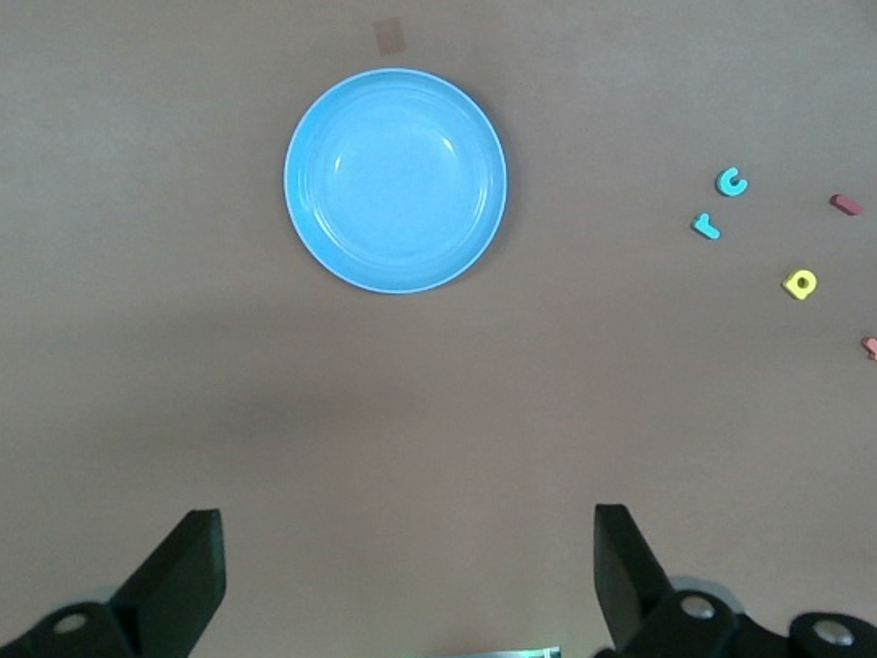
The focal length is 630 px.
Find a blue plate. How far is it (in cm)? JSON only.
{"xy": [394, 162], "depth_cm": 57.3}
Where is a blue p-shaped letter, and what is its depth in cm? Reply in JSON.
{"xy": [730, 187], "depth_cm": 57.8}
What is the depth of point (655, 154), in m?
0.575
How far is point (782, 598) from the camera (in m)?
0.660
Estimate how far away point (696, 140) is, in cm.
57.2
